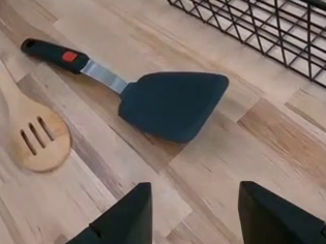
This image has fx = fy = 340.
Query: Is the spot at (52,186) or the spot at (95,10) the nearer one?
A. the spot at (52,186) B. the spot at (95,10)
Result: A
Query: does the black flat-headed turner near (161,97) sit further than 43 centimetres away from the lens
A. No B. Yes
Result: A
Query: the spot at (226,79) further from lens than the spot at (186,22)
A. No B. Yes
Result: A
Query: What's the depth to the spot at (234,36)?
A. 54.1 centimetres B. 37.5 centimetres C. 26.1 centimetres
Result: B
